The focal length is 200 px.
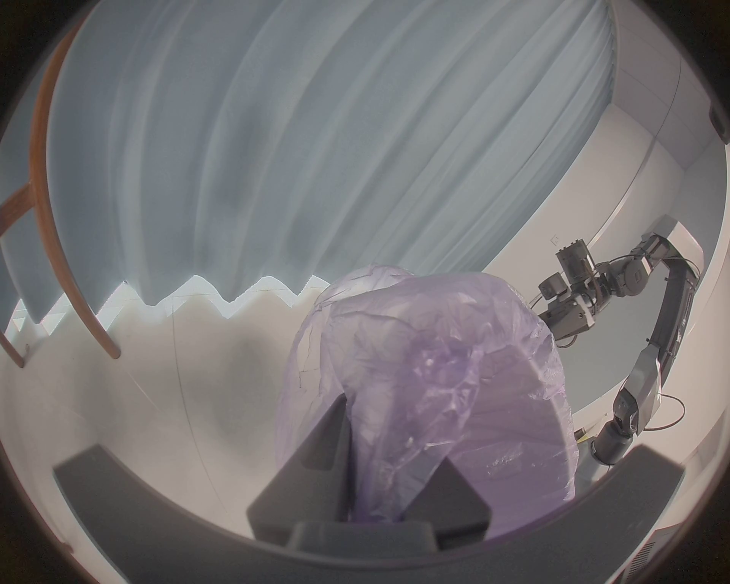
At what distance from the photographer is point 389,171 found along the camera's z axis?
46.8 centimetres

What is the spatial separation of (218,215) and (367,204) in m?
0.379

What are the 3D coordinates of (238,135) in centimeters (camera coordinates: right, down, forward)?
(-20.1, -24.9, 22.5)

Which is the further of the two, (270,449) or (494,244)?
(494,244)

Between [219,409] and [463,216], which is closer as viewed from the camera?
[219,409]

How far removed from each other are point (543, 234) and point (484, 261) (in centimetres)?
66.3

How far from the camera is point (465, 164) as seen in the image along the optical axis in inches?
21.48

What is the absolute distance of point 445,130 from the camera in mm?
410

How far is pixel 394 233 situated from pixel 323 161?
0.347 metres

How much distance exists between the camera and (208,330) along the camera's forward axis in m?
0.423

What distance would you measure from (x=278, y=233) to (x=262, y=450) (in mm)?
514

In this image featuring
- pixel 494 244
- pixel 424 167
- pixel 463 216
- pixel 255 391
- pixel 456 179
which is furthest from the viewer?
pixel 494 244

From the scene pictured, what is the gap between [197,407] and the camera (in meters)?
0.294

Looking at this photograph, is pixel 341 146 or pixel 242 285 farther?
pixel 242 285

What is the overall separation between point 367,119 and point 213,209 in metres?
0.354

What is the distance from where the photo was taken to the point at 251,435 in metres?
0.323

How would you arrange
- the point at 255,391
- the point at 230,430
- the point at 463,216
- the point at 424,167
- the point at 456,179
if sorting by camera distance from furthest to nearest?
the point at 463,216 → the point at 456,179 → the point at 424,167 → the point at 255,391 → the point at 230,430

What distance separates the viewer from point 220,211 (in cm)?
29.9

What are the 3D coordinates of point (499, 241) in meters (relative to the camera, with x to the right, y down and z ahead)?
(1.035, -0.398, 1.325)

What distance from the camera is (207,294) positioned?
0.465 meters

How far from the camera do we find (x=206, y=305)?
45.6 centimetres

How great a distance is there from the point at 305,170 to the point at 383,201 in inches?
9.65

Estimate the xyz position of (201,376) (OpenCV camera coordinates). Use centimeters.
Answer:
(-36.9, 18.9, 34.3)
